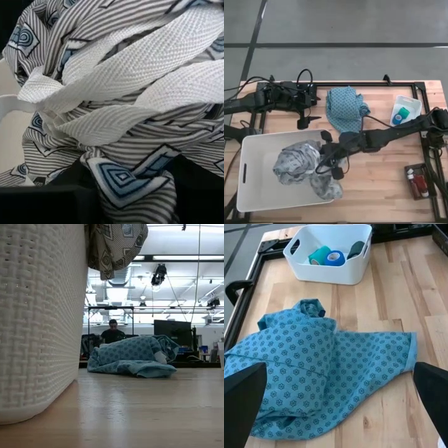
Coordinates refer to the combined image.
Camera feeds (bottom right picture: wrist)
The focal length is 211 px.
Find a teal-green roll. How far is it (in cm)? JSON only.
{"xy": [321, 256], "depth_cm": 51.5}
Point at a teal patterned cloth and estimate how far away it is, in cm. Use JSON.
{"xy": [321, 370], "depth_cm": 33.1}
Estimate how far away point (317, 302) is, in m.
0.381
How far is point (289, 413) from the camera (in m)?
0.306
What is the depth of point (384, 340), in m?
0.365
